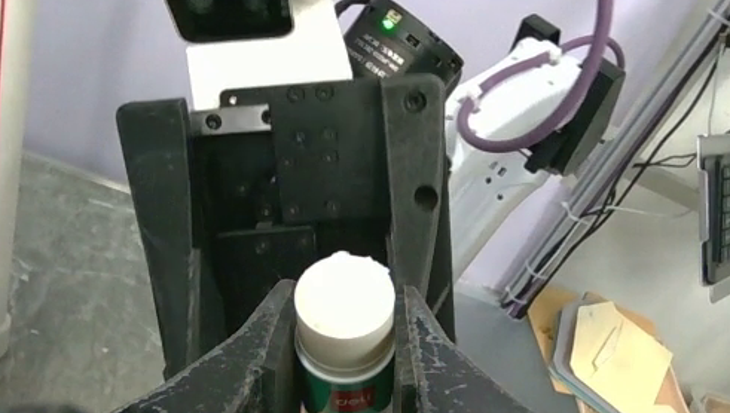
Judging from the image, how far is point <201, 250> from point <366, 107>? (Unit: cm)
7.3 cm.
How far is point <259, 379> from point <305, 30>? (Unit: cm)
16.8 cm.
In this picture, how far from the camera is point <366, 107>? (Unit: cm)
22.2 cm.
Looking at this photo, what's the depth of point <61, 244>? (Unit: cm)
73.2 cm.
Along the viewing direction, how far away is point <143, 306>? (Unit: cm)
70.5 cm.
